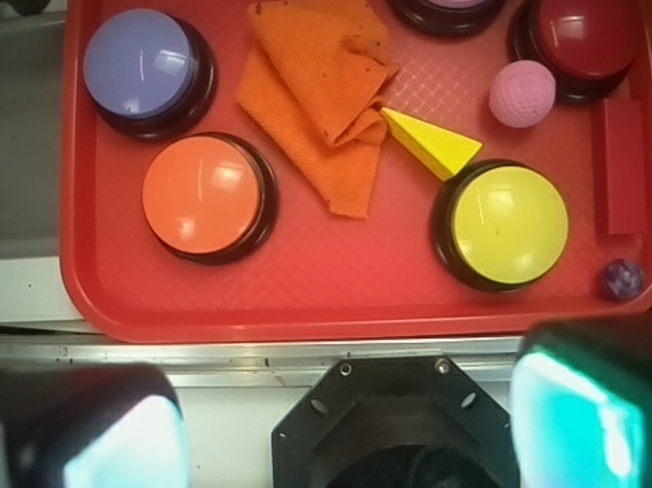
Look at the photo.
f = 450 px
1. Tapping the red button at (585, 31) on its right edge sends it which way, toward the centre or away from the centre of the image?
A. toward the centre
B. away from the centre
A.
2. To shift the view from the blue-violet button at (143, 65) toward the yellow button at (504, 219), should the camera pan left or right?
A. left
B. right
B.
3. To crop the orange button at (205, 191) out of this picture while leaving the pink ball at (523, 92) in, which edge, left or right, should the crop come from?
A. left
B. right
A.
4. To push the yellow wedge at (430, 144) toward the red button at (585, 31), which side of the yellow wedge at (430, 144) does my hand go on, left or right, from the camera's view?
A. right
B. left
B.
5. Which way should I push the orange button at (205, 191) to get it farther from the pink ball at (523, 92): left or right, from the camera's view?
A. left
B. right
A.
